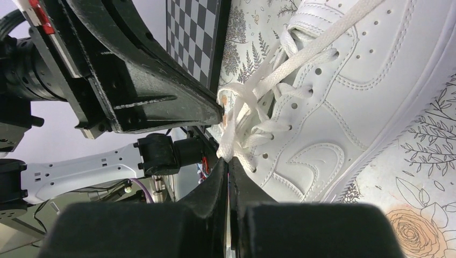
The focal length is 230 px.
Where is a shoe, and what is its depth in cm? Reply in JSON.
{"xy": [337, 91], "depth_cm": 14.2}
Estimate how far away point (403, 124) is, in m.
0.155
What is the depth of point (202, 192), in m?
0.087
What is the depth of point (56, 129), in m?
0.666
